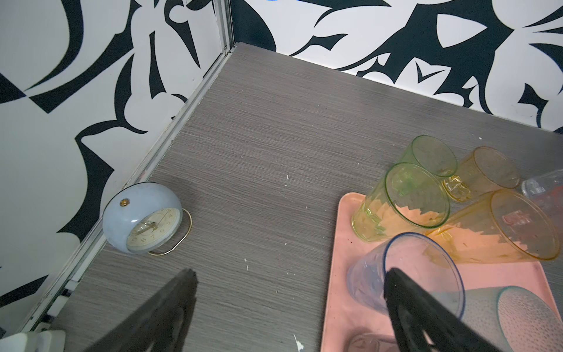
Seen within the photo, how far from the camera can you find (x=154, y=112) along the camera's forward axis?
1.409 feet

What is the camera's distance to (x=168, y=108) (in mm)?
467

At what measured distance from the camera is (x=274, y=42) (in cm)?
60.9

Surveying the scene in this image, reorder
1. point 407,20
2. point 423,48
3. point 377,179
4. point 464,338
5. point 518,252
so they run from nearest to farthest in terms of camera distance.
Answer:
1. point 464,338
2. point 518,252
3. point 377,179
4. point 407,20
5. point 423,48

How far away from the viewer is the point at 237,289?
29.8 cm

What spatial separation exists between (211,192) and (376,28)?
1.849ft

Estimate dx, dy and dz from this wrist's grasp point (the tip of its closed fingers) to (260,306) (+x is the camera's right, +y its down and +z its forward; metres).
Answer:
(-0.040, 0.139, 0.197)

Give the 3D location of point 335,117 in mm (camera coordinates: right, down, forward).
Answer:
(120, -122, 500)

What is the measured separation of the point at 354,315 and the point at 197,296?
237mm

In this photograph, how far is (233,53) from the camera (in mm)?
583

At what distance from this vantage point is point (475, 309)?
22.7 centimetres

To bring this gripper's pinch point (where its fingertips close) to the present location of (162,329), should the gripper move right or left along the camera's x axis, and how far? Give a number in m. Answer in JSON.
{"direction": "left", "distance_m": 0.048}

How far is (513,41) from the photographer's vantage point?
0.478m

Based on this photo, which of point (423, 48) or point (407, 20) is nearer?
point (407, 20)

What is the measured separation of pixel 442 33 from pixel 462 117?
0.734 ft

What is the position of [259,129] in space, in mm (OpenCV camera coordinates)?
(-65, -87, 453)

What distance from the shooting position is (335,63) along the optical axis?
614mm

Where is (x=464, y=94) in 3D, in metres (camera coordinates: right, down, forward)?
(0.527, -0.208, 0.587)

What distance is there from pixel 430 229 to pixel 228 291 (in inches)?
11.19

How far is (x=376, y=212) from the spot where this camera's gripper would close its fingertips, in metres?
0.219

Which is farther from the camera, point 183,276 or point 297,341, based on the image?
point 297,341

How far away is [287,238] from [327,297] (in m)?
0.103

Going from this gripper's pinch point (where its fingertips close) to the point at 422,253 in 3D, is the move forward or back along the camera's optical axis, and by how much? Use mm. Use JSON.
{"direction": "forward", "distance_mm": 134}

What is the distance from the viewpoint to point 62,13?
9.65 inches

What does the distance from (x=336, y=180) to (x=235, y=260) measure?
9.37 inches

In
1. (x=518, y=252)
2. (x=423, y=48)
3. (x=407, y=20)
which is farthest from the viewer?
(x=423, y=48)

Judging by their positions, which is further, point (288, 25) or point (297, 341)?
point (288, 25)
